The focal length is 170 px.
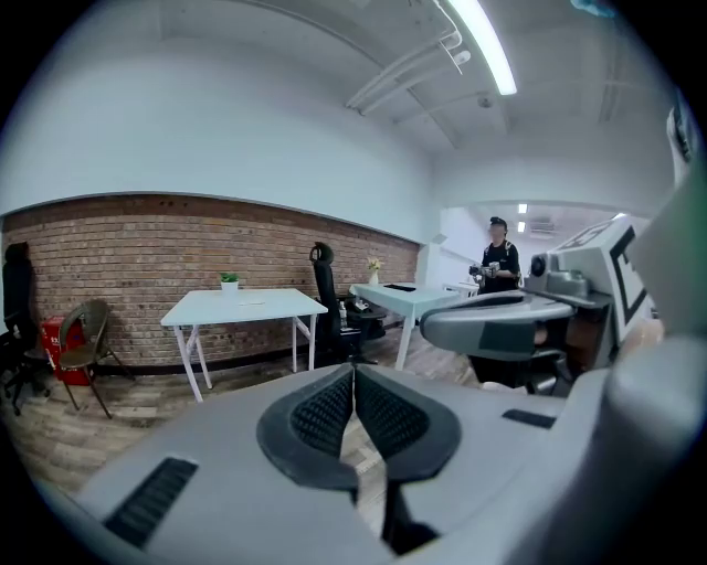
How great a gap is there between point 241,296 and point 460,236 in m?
4.368

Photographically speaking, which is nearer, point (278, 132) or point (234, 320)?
point (234, 320)

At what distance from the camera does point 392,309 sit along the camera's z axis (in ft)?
4.846

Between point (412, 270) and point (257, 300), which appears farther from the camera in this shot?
point (412, 270)

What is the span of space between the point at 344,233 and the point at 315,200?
511mm

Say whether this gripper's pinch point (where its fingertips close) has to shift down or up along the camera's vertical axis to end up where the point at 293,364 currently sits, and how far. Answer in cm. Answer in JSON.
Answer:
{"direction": "down", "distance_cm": 71.1}

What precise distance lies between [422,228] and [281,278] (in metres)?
2.258

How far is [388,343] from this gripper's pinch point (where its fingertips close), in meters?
2.194

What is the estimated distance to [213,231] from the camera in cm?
104.5

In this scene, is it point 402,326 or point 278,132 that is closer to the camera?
point 278,132

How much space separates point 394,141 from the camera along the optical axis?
189.2 cm

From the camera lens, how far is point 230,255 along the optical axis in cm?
115.4

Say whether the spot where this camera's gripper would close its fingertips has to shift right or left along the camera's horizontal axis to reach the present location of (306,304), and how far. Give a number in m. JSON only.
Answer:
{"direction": "left", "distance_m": 0.294}

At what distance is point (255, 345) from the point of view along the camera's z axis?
1396 millimetres

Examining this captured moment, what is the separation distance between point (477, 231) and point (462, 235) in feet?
4.498

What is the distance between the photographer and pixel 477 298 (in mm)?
135

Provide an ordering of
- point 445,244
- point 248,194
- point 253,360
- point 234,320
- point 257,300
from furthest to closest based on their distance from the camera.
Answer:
1. point 445,244
2. point 253,360
3. point 248,194
4. point 257,300
5. point 234,320

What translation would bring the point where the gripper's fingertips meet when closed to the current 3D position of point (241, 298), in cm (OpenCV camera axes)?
(-70.7, 5.1, 81.1)

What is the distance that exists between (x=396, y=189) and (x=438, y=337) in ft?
7.790

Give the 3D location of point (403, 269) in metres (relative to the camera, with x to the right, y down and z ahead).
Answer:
(0.795, -0.193, 2.605)

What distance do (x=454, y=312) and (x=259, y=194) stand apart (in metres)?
1.457

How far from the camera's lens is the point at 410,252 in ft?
8.730

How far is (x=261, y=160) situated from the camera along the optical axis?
1046mm

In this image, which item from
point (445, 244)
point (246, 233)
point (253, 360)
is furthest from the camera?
point (445, 244)

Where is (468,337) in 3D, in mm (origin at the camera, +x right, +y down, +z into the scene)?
(71, 34, 89)

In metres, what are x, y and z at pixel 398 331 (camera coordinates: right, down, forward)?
(0.692, 0.783, 2.512)

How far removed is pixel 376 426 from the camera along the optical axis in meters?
0.079
